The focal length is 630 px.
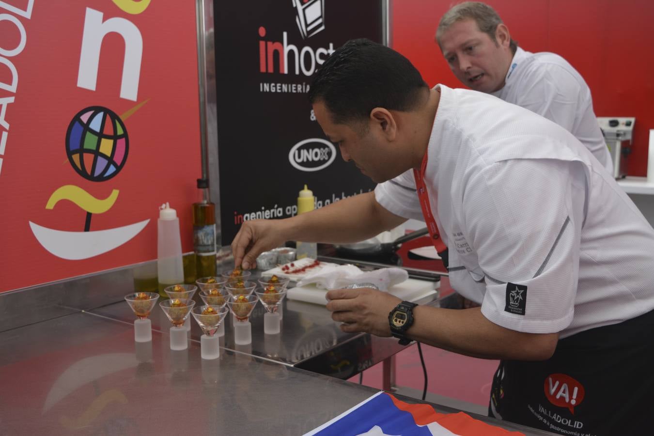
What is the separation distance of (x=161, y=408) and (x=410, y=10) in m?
4.83

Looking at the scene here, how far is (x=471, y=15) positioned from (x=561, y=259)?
77.3 inches

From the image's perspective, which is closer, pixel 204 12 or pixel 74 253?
pixel 74 253

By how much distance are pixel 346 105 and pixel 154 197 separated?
2.90 feet

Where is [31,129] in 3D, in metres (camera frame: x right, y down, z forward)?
(-0.79, -0.24, 1.69)

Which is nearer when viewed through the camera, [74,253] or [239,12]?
[74,253]

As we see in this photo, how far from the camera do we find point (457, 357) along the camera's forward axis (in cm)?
394

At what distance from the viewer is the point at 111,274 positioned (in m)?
1.91

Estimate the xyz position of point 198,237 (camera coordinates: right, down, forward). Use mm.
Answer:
(-426, 65, 2088)

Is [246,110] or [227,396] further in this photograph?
[246,110]

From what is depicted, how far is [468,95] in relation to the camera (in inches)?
58.6

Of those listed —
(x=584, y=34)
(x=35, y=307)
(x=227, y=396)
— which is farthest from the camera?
(x=584, y=34)

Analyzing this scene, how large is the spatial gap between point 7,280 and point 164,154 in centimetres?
62

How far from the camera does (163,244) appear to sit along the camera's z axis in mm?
1966

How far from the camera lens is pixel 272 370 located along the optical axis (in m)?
1.42

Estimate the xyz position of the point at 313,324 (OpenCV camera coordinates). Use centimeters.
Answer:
(-4, 30, 176)

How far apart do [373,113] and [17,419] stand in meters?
0.94

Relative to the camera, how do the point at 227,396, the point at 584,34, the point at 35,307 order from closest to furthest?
the point at 227,396
the point at 35,307
the point at 584,34

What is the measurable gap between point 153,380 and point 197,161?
975mm

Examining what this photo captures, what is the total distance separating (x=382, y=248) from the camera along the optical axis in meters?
2.49

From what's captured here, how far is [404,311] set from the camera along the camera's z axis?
1451 millimetres

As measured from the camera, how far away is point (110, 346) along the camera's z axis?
5.21 feet

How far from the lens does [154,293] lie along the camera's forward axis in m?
1.69
